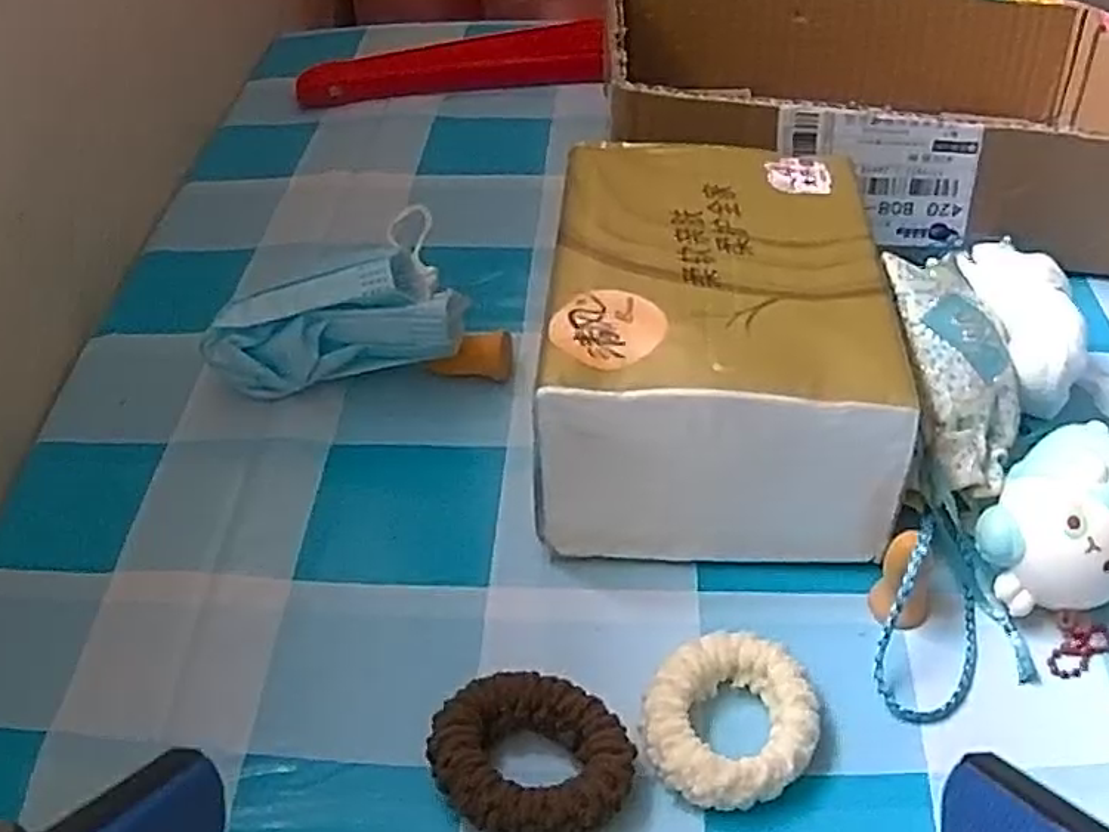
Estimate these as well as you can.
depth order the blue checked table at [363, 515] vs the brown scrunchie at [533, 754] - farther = blue checked table
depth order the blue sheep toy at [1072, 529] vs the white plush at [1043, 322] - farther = white plush
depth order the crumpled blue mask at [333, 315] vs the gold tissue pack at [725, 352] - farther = crumpled blue mask
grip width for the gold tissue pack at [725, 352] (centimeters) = 9.7
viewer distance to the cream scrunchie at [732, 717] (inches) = 10.6
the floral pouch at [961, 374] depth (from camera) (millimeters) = 299
